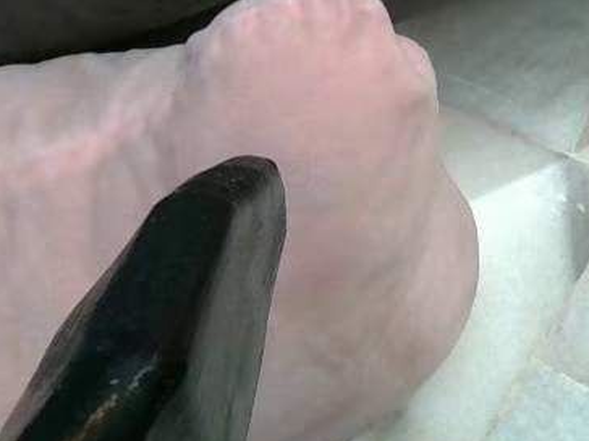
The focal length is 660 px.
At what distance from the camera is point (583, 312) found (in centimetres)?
50.0

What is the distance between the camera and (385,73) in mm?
212

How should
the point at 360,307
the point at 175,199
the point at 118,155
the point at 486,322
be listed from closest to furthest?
1. the point at 175,199
2. the point at 118,155
3. the point at 360,307
4. the point at 486,322

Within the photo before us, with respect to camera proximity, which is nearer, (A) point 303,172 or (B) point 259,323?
(B) point 259,323

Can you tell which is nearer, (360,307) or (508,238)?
(360,307)

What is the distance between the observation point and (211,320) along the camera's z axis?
0.07 meters

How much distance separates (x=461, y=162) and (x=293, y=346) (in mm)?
304

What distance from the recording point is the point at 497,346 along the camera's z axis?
50.0 centimetres

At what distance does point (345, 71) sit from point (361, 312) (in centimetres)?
11.0

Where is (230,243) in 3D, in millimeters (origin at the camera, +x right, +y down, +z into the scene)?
(-7, 2, 71)

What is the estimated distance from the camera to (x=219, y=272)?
0.222 feet

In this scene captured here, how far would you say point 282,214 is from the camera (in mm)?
103

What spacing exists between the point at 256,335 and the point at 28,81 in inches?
8.17

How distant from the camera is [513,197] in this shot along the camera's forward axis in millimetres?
517

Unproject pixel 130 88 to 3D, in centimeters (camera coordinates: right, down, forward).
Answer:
(-5.8, -4.8, 23.5)

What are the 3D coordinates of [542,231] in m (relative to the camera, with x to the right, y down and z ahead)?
(0.201, 0.009, 0.512)

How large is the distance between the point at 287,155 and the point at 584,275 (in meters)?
0.38

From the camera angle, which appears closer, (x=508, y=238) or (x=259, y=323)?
(x=259, y=323)

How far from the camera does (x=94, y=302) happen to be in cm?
6.5

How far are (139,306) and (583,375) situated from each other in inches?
19.74

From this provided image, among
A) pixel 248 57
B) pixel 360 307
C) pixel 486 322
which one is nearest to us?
pixel 248 57

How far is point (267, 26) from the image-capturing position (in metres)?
0.20

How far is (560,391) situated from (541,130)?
0.21 m
